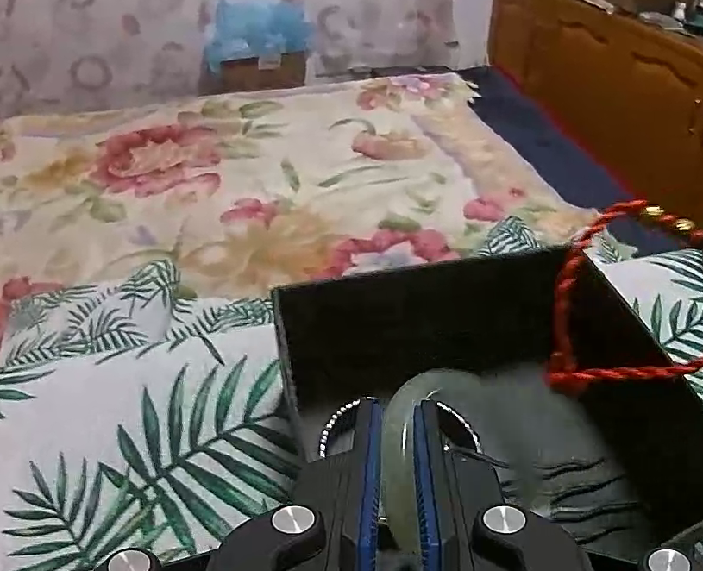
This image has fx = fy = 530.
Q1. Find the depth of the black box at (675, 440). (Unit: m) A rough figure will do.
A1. It's about 0.16 m away.

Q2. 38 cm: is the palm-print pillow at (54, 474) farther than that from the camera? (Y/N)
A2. N

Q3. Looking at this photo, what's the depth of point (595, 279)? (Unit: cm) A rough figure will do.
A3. I'd say 20 cm.

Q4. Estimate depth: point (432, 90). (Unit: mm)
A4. Looks like 1263 mm.

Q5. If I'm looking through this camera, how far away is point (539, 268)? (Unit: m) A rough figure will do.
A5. Somewhere near 0.21 m.

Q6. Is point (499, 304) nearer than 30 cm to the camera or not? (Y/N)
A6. Y

